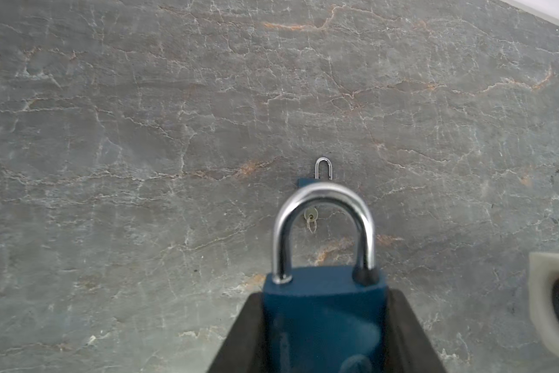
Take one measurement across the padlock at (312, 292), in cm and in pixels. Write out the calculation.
Actual size: about 3.5 cm
Edge pixels: (263, 292), (386, 292)
Size in pixels = 386 - 263 = 123 px
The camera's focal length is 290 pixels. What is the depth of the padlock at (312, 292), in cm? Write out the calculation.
Distance = focal length * actual size / size in pixels = 290 * 3.5 / 123 = 8.3 cm
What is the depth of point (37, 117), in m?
0.257
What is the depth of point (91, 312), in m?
0.232
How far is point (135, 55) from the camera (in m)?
0.297
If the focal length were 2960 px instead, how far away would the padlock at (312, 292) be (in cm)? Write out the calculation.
Distance = focal length * actual size / size in pixels = 2960 * 3.5 / 123 = 84.2 cm
